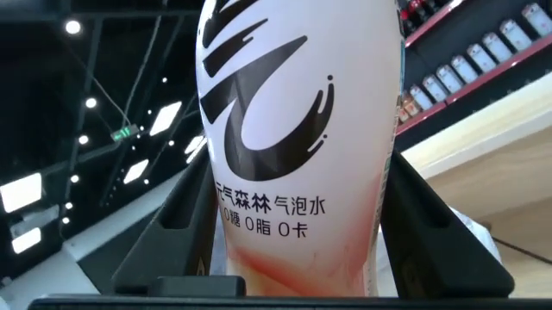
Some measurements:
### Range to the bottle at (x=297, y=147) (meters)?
around 0.074 meters

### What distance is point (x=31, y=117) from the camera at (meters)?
around 2.732 meters

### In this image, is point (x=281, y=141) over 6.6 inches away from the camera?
no

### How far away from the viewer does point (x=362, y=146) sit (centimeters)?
around 7.6 centimeters

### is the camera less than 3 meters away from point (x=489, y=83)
yes

